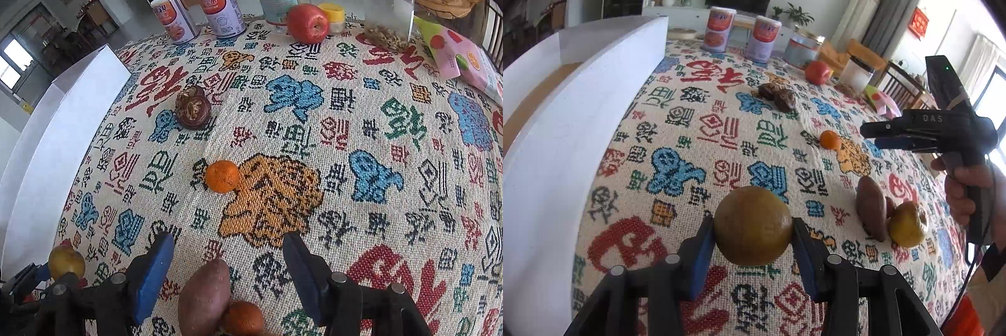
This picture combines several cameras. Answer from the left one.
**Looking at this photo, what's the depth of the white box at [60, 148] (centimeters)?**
28.3

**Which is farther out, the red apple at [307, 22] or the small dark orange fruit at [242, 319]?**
red apple

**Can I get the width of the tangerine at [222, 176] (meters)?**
0.035

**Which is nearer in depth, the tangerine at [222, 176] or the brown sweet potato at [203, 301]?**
brown sweet potato

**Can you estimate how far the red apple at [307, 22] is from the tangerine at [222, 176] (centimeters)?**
24.5

